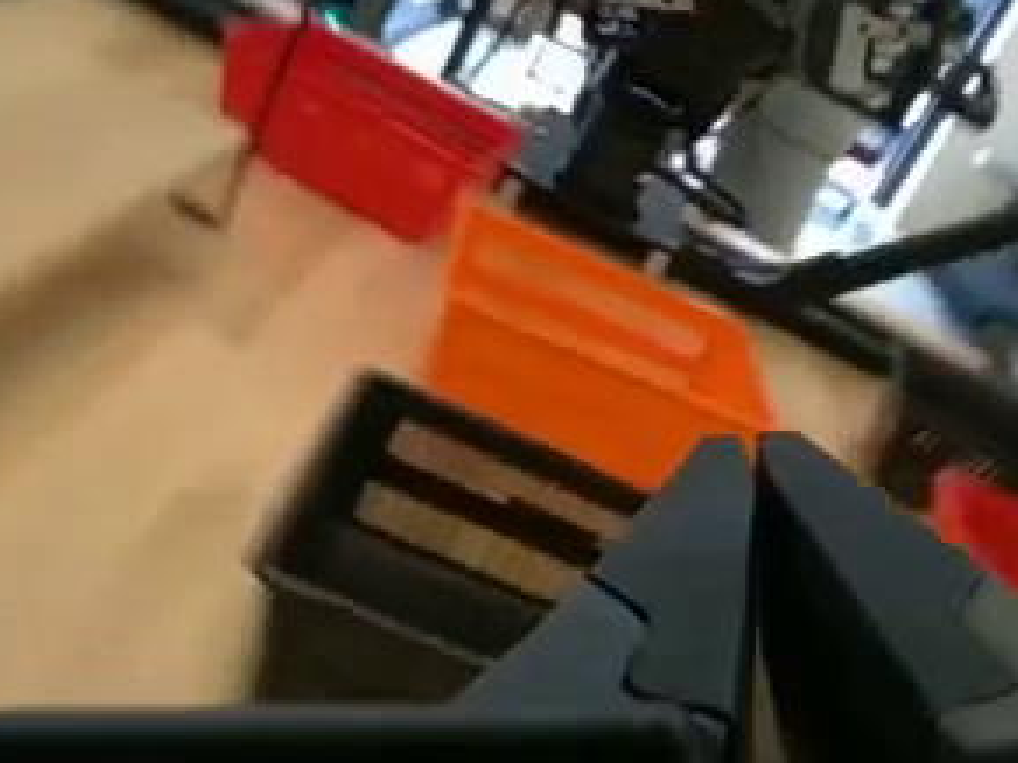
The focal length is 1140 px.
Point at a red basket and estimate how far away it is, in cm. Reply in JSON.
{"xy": [379, 138], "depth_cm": 59.2}
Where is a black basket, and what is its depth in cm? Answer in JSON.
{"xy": [379, 579], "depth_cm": 36.2}
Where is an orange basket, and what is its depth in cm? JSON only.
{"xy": [645, 383], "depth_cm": 47.1}
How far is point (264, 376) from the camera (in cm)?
43.4
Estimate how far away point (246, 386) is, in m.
0.422
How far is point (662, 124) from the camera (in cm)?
74.7
